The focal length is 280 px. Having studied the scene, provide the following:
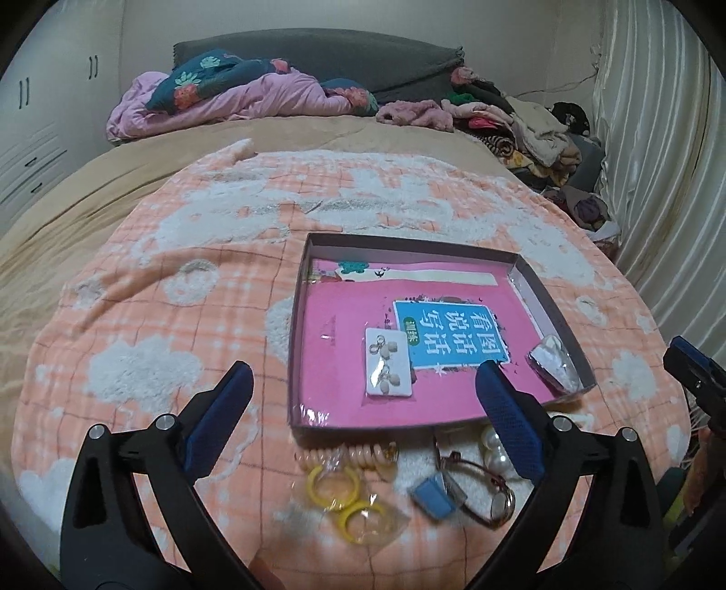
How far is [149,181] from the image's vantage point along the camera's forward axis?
51.1cm

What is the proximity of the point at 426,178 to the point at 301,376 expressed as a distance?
0.57 m

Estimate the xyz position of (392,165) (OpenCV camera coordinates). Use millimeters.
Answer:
(78, -316, 667)

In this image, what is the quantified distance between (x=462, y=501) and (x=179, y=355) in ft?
0.87

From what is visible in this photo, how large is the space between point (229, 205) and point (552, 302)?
515 mm

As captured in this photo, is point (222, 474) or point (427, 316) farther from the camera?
point (427, 316)

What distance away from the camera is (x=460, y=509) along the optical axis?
0.16 meters

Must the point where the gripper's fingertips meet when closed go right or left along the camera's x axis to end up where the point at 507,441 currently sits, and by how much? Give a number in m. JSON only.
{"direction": "right", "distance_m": 0.050}

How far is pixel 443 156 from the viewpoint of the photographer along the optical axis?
85.6cm

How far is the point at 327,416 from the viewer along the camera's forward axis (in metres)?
0.20

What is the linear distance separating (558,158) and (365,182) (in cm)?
154.9

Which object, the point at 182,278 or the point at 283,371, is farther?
the point at 182,278

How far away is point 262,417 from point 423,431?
13.2 cm

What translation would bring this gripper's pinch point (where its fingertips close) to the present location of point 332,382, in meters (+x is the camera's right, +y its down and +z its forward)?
(-0.025, 0.044, 0.097)

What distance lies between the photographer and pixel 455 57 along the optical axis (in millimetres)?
1424

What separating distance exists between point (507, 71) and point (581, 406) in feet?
7.85

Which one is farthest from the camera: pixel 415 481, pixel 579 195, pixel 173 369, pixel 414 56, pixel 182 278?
pixel 414 56

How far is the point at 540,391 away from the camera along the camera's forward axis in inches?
9.39

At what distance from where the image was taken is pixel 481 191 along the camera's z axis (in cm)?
64.4

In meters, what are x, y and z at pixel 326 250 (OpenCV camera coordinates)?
(-0.044, -0.047, 0.337)

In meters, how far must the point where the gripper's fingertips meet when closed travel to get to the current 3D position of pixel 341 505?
0.11

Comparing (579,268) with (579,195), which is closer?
(579,268)

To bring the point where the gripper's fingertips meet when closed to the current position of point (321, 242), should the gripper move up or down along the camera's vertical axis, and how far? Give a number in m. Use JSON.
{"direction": "up", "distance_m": 0.091}

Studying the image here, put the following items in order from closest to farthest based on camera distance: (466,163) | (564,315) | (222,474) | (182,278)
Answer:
(222,474) < (182,278) < (564,315) < (466,163)

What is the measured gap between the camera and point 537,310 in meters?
0.32

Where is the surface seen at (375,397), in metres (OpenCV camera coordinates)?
(0.011, 0.090, 0.220)

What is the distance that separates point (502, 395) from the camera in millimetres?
84
